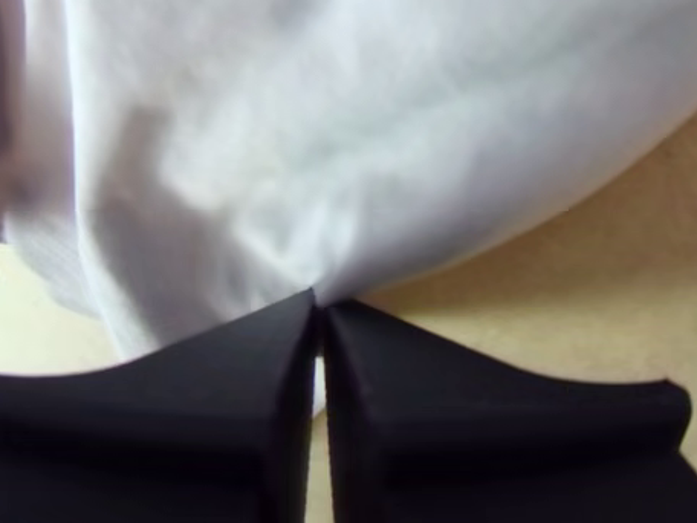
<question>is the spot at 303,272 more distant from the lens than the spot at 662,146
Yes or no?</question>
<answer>yes</answer>
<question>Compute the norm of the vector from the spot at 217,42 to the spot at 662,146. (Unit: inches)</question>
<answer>3.1</answer>
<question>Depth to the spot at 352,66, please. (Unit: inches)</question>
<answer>3.1</answer>
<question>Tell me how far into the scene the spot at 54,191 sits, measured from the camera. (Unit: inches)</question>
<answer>4.8</answer>
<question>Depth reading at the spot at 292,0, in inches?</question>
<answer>3.0</answer>
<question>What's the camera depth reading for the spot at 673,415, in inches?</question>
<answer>1.6</answer>
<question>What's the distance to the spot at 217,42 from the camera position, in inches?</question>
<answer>3.3</answer>
